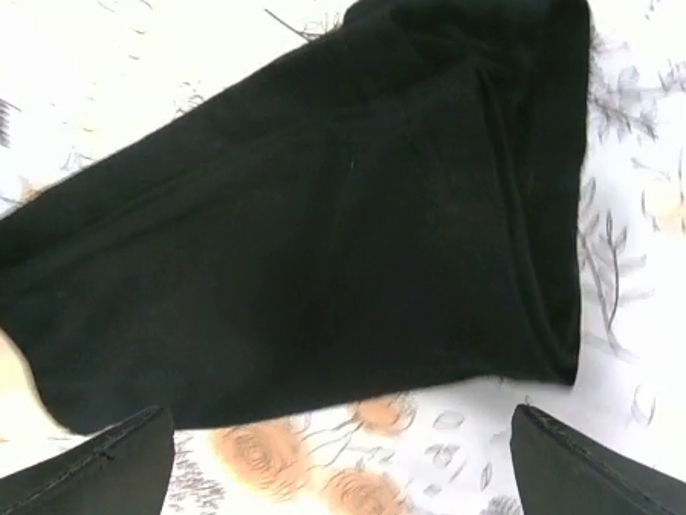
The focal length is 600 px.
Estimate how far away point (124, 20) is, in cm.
17.3
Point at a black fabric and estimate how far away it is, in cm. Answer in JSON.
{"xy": [352, 229], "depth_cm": 15.0}
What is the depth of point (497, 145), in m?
0.127
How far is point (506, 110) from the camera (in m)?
0.124
